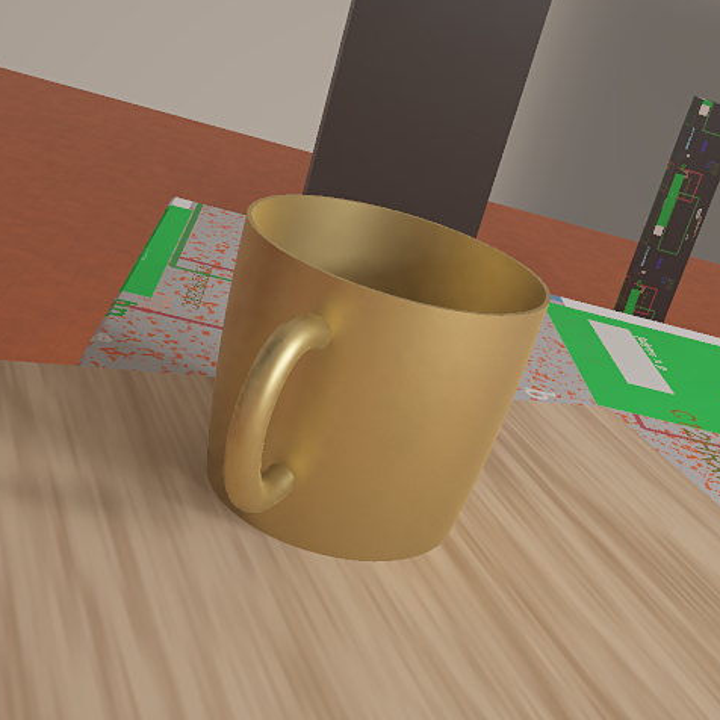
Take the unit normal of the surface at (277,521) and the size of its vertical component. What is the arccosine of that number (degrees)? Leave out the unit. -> 82
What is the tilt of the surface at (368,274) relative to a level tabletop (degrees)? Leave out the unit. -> 88
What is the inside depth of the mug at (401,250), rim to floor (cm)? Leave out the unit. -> 8
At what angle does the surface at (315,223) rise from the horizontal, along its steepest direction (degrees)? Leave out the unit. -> 90
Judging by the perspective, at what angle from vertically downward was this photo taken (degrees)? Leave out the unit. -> 68
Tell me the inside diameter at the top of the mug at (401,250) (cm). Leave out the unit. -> 10
